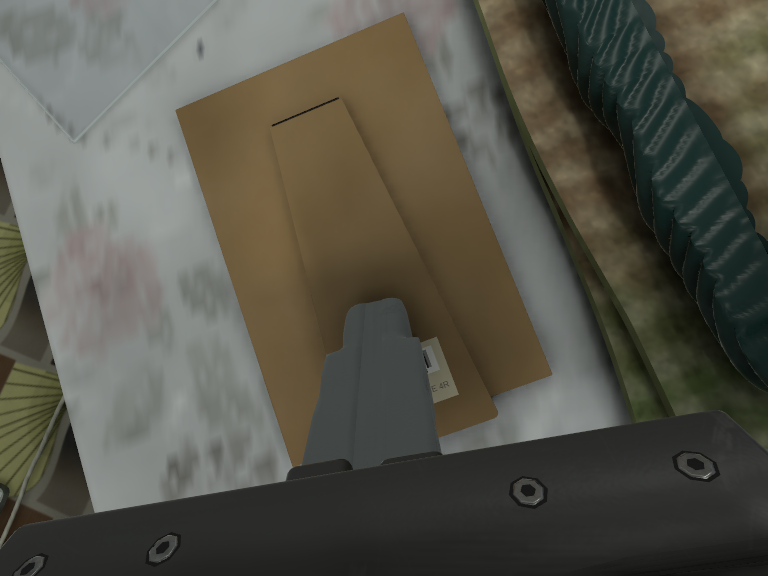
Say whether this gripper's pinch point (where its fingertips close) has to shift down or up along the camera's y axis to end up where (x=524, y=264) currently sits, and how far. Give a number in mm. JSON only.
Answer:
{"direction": "up", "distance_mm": 22}

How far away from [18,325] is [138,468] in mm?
656

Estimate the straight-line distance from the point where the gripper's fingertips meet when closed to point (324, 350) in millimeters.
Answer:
25

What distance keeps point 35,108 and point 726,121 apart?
27.7cm

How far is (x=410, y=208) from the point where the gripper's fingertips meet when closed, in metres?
0.05

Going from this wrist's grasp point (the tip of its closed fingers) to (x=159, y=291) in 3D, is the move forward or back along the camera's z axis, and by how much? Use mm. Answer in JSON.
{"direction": "forward", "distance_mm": 23}

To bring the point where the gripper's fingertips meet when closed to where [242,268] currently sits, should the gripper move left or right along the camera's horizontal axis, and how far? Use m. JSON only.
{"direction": "left", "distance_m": 0.055}

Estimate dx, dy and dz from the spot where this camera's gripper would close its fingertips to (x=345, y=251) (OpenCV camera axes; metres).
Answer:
(-0.013, -0.027, 0.009)

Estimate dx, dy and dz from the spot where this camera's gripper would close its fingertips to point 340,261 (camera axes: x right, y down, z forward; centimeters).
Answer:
(-1.5, -2.3, 0.8)

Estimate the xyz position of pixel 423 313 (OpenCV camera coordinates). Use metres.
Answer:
(0.015, 0.009, 0.156)

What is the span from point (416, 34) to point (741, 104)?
0.12m

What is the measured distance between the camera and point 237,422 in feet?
0.55

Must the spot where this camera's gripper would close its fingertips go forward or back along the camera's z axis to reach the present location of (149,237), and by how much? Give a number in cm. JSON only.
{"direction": "forward", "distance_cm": 2.4}

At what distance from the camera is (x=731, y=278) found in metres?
0.12

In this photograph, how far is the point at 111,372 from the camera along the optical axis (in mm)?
173

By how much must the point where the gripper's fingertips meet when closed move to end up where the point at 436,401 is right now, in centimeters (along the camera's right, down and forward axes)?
(2.0, 2.8, 0.0)

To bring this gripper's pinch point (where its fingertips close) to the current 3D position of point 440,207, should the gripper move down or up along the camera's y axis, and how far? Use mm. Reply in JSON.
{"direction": "up", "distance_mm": 44}

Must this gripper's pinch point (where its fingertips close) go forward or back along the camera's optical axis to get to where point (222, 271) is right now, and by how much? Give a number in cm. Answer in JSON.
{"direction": "forward", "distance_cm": 2.0}

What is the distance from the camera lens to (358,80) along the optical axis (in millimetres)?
169

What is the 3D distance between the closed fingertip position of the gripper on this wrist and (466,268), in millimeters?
39
